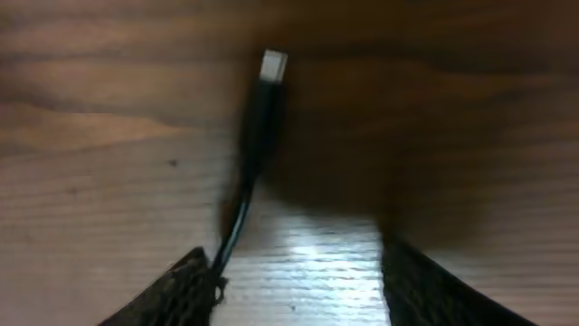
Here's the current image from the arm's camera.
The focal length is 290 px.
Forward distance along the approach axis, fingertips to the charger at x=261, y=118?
0.016 m

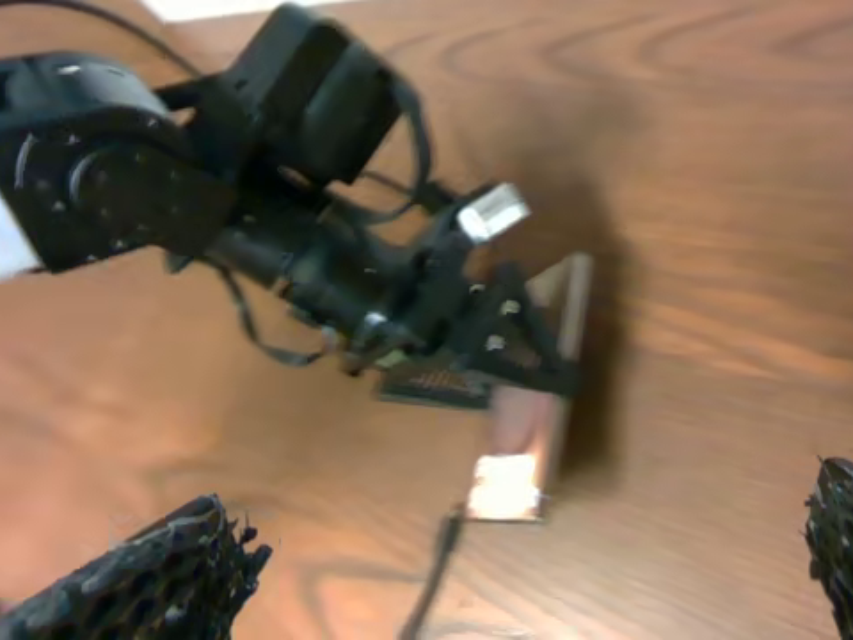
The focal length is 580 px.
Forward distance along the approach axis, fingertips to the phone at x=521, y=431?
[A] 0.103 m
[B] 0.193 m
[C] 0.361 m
B

